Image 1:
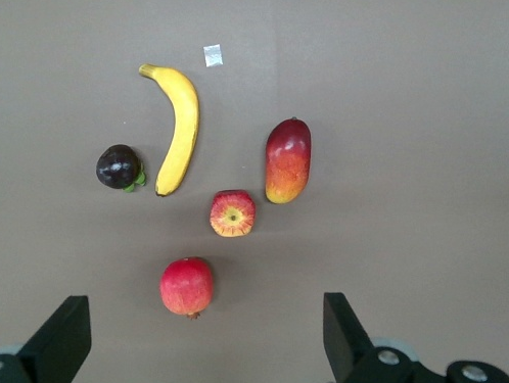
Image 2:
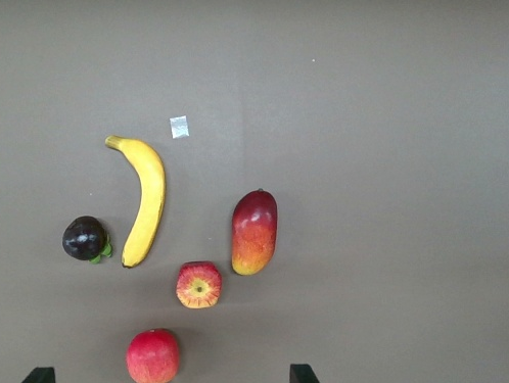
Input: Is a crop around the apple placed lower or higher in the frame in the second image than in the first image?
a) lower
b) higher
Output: a
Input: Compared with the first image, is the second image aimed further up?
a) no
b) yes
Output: b
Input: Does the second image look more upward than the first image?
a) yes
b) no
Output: a
